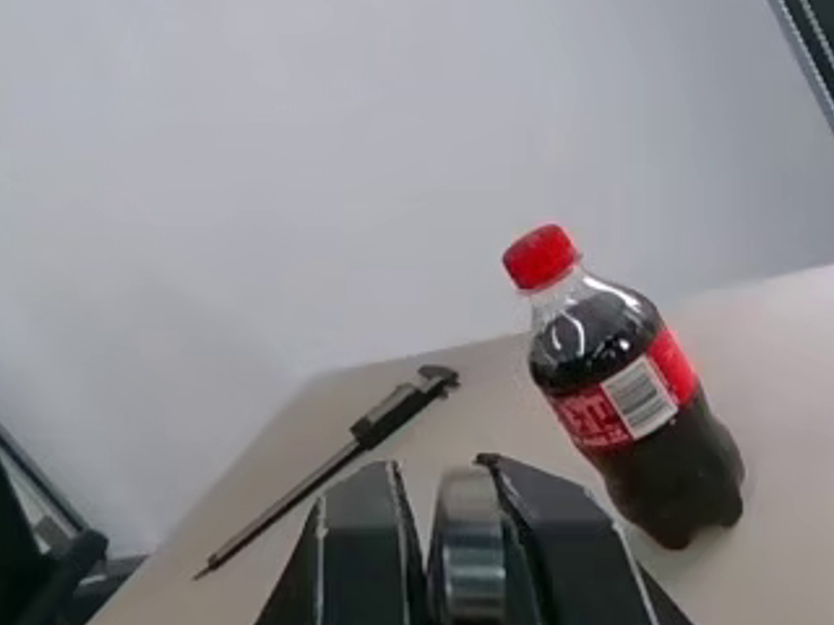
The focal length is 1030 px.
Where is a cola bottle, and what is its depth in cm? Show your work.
Location: (613, 371)
Endpoints: (524, 235), (712, 524)
Size in the image = √((712 - 524)² + (524 - 235)²) = 345 px
Physical size ≈ 14.5 cm
Distance = focal length · physical size / size in the image = 1030 · 14.5 / 345 = 43.3 cm
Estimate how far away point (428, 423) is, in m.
0.718
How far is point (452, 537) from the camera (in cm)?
7.7
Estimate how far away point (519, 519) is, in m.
0.082
